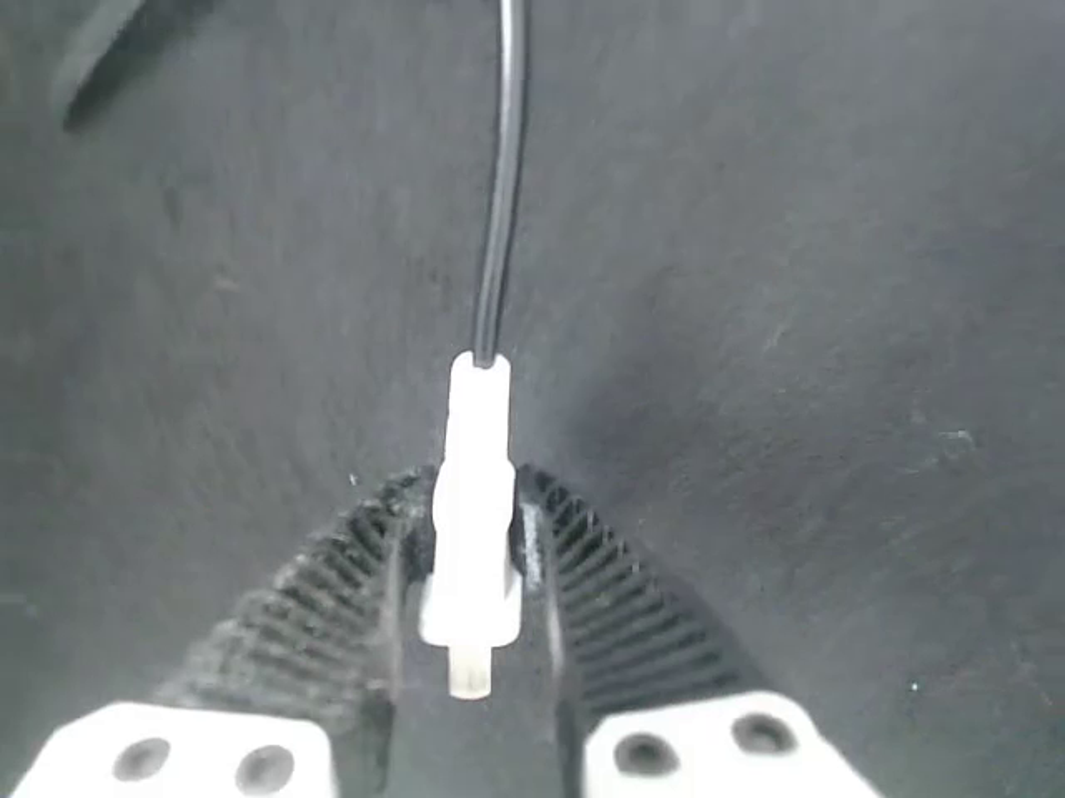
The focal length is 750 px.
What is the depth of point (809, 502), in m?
0.165
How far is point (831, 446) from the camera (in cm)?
16.3
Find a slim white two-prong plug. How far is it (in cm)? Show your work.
Pixel: (470, 501)
Endpoints: (463, 699), (491, 363)
Apparent span = √((491 - 463)² + (699 - 363)²) = 337 px
Actual span ≈ 5.6 cm
Depth = focal length × actual span / apparent span = 750 × 5.6 / 337 = 12.5 cm
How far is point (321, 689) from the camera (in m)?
0.082
